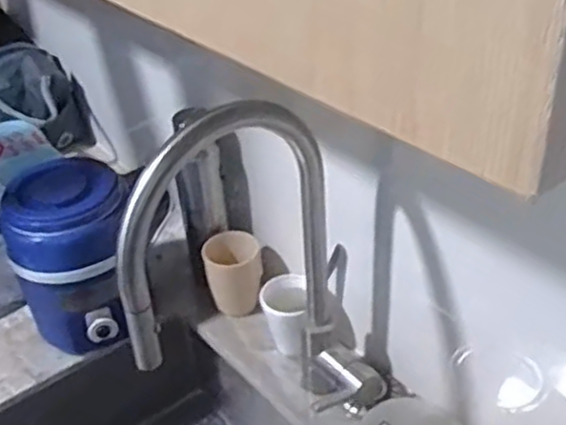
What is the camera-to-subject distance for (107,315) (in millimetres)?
950

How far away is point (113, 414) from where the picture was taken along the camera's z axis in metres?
1.134

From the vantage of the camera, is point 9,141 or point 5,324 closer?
point 5,324

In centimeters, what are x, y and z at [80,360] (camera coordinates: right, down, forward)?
(-28.7, 21.0, 99.5)

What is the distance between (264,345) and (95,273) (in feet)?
0.791

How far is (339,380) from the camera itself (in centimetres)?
86.9

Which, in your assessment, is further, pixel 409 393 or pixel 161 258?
pixel 161 258

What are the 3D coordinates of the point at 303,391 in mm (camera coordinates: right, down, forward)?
(26, 225, 899)

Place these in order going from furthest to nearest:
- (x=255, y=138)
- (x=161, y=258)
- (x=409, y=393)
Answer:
(x=161, y=258)
(x=255, y=138)
(x=409, y=393)

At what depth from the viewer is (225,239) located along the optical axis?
1.009 m

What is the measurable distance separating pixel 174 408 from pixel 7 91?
0.684 metres

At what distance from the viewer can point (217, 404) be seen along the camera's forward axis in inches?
45.59

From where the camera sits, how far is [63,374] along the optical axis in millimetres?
968

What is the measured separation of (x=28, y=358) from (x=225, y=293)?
0.974 feet

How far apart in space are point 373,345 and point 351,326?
36 mm

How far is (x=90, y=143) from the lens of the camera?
4.922 feet

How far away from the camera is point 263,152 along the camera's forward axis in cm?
99.2

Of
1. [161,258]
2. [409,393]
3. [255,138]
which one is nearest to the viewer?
[409,393]

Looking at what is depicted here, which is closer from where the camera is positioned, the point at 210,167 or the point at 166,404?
the point at 210,167

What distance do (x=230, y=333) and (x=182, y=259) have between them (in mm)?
220

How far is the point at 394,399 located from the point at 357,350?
0.238 feet

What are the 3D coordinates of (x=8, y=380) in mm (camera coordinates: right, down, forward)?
(-378, 232, 958)

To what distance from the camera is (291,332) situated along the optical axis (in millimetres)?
935
